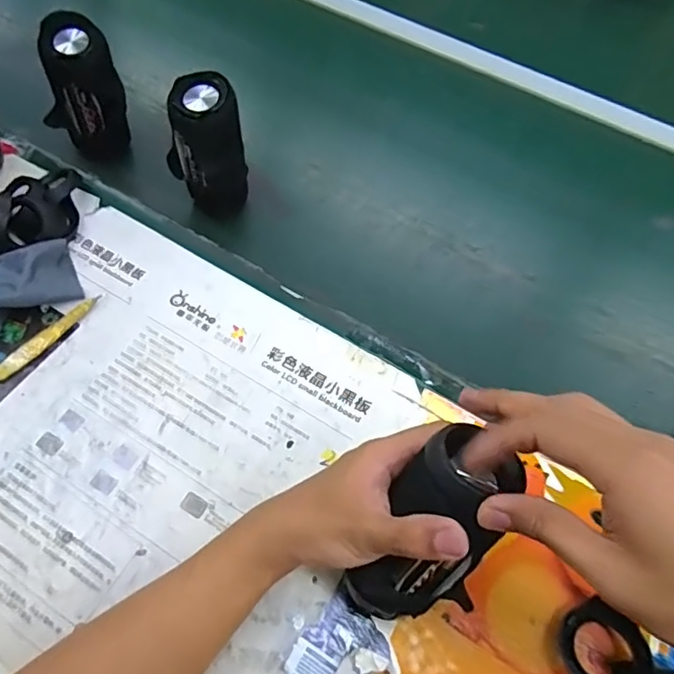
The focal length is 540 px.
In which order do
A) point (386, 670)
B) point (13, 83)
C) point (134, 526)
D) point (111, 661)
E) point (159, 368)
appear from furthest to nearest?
point (13, 83)
point (159, 368)
point (134, 526)
point (386, 670)
point (111, 661)

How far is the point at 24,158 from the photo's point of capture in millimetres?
610

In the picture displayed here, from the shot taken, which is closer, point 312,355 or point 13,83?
point 312,355

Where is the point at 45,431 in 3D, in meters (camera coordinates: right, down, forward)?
(-0.249, 0.081, 0.454)

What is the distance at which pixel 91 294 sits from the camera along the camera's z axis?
51.8 cm

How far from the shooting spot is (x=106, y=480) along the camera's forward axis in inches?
17.19

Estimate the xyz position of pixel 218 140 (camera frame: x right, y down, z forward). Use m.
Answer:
(-0.114, -0.188, 0.509)

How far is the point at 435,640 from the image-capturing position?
0.410 meters

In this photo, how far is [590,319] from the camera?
1.948 feet

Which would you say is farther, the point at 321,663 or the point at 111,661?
the point at 321,663

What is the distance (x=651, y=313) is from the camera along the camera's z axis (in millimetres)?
617

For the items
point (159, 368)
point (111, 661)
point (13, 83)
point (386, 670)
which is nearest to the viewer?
point (111, 661)

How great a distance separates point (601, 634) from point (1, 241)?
0.626 m

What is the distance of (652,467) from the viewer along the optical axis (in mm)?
242

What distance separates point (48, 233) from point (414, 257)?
0.386 metres

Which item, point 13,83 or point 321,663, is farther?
point 13,83

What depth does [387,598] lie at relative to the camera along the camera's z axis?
0.363m

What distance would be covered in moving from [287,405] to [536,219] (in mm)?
402

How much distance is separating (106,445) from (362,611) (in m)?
0.246

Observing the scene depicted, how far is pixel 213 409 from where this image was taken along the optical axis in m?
0.480

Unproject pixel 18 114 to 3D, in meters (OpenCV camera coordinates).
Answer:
(-0.512, -0.357, 0.840)

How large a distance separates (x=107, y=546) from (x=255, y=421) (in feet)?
0.495

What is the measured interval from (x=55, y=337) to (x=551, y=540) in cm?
43.9
